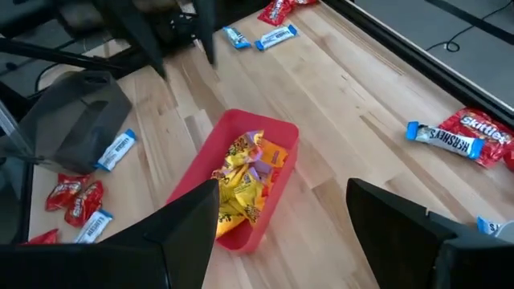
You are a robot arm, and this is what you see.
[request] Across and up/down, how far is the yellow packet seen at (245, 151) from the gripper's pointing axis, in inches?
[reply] left by 1.4, down by 3.4
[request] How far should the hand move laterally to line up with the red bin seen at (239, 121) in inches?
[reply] left by 1.8
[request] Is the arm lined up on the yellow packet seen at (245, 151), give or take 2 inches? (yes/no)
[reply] no
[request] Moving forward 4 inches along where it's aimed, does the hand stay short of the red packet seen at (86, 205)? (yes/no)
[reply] yes
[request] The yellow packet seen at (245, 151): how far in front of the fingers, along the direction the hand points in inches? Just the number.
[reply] 10.1
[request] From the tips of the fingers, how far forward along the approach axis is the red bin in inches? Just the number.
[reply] 12.0
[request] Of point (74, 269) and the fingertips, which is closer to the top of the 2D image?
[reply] the fingertips
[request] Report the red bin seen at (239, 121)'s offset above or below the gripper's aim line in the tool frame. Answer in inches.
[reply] down by 2.2
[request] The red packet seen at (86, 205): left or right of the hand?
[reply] left
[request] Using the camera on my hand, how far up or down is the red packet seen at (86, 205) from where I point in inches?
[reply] down by 7.3
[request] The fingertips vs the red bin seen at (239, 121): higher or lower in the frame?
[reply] lower
